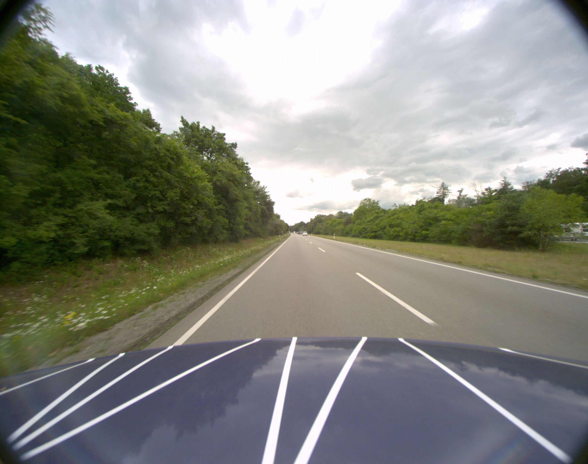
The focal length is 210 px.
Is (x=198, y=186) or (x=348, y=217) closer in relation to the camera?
(x=198, y=186)

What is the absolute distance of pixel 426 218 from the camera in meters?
28.8

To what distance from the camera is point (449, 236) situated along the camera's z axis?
25071 millimetres

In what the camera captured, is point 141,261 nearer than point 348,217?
Yes

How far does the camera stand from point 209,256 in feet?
48.8

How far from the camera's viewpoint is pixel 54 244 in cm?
617

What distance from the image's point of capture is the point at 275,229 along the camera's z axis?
2361 inches

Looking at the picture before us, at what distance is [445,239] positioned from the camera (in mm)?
24867

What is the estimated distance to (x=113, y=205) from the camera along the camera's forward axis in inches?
303

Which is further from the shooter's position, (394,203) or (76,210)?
(394,203)

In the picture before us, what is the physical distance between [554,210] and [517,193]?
3.46 meters

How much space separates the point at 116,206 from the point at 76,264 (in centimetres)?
231

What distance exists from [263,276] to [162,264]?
5.35 metres

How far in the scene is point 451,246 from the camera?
898 inches

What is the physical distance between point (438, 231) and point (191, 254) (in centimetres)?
2705

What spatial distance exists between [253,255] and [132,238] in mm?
7711

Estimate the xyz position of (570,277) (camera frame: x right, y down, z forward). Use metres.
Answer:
(10.32, 1.60, 7.73)

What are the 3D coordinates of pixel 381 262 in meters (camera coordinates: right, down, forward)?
(4.36, 1.41, 10.36)

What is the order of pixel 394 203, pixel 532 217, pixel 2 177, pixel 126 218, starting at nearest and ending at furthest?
pixel 2 177 < pixel 126 218 < pixel 532 217 < pixel 394 203

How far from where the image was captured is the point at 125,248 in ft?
27.2

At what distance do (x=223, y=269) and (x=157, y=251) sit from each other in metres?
3.36

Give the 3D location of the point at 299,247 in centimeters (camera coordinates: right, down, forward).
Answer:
(40, 139, 2109)

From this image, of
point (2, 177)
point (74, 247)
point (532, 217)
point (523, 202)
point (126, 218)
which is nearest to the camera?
point (2, 177)
